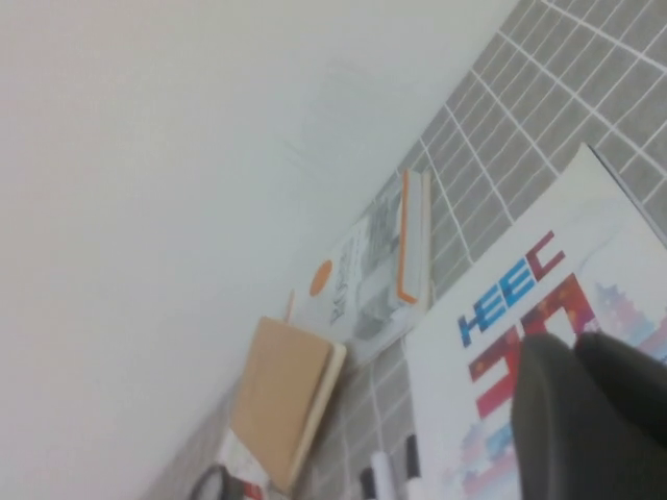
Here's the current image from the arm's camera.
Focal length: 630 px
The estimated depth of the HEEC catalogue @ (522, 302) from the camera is 16.8 in.
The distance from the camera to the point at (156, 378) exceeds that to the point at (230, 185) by 6.8 in.
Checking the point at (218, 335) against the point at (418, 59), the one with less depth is the point at (418, 59).
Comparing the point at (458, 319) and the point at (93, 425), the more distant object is the point at (93, 425).
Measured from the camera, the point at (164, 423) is 40.6 in away.
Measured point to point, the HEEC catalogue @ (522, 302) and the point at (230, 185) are 18.4 in apart.
